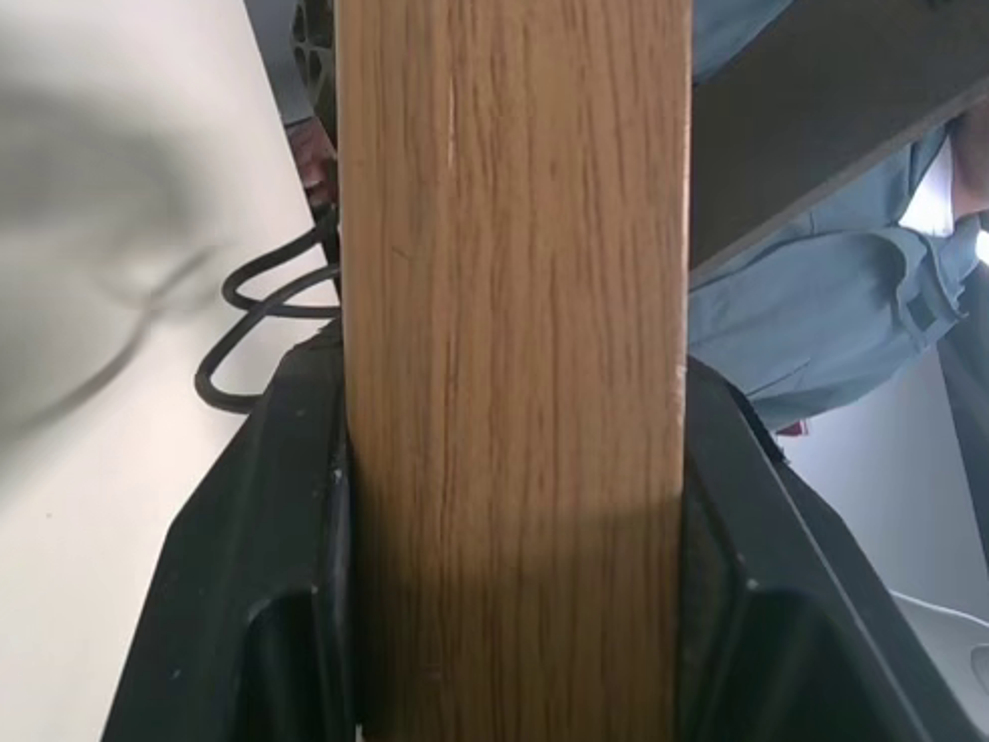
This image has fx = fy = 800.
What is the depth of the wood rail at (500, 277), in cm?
6.8
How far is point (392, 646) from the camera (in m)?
0.068
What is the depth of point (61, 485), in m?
0.227
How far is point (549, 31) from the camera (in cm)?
6.7
